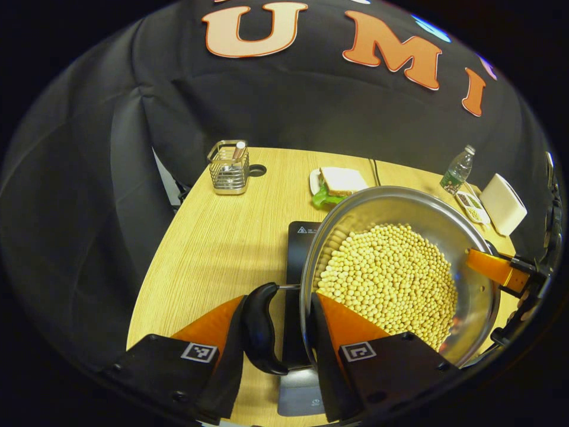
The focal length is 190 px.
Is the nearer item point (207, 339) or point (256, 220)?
point (207, 339)

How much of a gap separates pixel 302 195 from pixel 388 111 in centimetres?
46.6

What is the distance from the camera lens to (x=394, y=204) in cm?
19.8

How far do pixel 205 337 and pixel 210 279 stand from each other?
0.193 meters

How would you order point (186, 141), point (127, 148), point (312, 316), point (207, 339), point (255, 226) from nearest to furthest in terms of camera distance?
1. point (207, 339)
2. point (312, 316)
3. point (255, 226)
4. point (127, 148)
5. point (186, 141)

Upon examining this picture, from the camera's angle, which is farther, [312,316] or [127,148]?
[127,148]

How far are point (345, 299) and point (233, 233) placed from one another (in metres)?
0.222

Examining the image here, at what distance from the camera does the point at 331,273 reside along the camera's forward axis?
17.2 centimetres

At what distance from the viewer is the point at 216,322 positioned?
0.088 metres

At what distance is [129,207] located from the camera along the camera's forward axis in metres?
0.495

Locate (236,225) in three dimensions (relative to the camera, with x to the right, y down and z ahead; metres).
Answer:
(-0.085, 0.023, 0.330)

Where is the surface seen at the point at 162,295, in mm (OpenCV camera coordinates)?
(-175, 135, 208)

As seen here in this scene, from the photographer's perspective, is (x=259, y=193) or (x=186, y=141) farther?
(x=186, y=141)

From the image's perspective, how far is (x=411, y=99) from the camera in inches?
16.49

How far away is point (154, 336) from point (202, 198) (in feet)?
1.162

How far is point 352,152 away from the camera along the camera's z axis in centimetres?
61.5

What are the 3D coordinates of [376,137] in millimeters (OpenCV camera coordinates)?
(323, -300, 555)

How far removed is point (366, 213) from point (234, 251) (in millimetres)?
205

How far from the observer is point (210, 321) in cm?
8.9

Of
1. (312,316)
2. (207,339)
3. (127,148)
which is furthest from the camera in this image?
(127,148)

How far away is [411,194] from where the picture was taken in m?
0.192

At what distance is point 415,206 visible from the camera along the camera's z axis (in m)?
0.194

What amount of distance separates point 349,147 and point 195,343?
68.8cm
